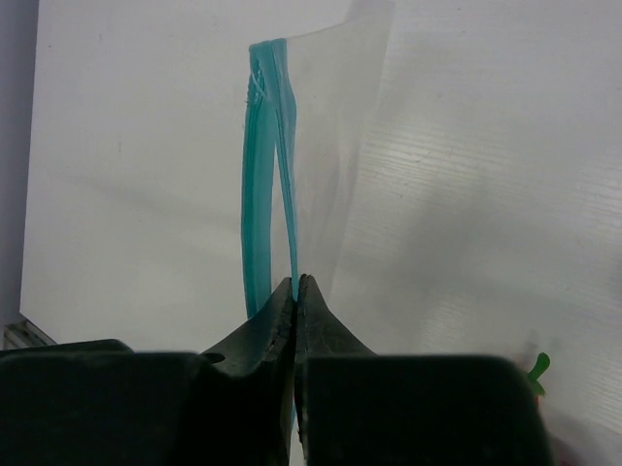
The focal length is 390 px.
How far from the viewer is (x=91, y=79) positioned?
17.90 inches

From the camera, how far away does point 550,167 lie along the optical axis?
22.0 centimetres

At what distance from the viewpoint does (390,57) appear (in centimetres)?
26.5

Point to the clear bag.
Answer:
(335, 146)

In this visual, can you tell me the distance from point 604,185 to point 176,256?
0.357 meters

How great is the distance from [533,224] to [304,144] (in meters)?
0.158

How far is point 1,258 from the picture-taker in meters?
0.576

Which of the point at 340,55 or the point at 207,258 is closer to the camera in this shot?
the point at 340,55

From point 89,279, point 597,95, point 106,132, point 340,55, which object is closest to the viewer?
point 597,95

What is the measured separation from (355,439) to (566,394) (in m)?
0.254

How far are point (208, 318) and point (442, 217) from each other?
239 millimetres

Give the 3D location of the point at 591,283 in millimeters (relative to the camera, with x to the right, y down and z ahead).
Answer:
(156, 27, 213)

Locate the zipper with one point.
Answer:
(260, 174)

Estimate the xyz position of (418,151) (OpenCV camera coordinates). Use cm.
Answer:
(7.1, -5.7, 25.9)

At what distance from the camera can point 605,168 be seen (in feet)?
0.678

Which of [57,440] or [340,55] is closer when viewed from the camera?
[57,440]

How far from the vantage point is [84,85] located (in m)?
0.464

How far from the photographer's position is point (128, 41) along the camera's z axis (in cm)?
41.1

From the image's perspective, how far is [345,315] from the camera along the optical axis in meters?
0.296
